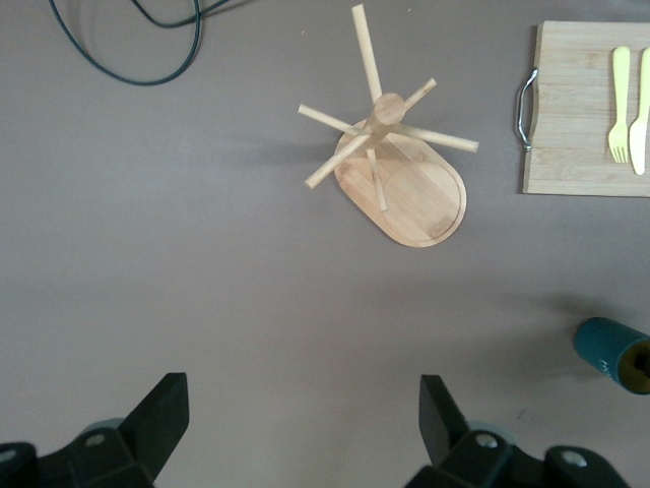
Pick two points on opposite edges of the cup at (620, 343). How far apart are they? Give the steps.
Physical span ≈ 7.6 cm
Edge pixels: (607, 375), (628, 326)
Apparent span = sqrt((628 - 607)^2 + (375 - 326)^2) = 53 px
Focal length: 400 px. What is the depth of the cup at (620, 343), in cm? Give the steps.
Depth = focal length * physical span / apparent span = 400 * 7.6 / 53 = 57.4 cm
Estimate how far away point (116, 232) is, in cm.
60.9
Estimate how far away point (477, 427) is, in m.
0.646
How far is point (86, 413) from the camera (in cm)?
65.1
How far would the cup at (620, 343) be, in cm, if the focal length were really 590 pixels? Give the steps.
Depth = focal length * physical span / apparent span = 590 * 7.6 / 53 = 84.6 cm
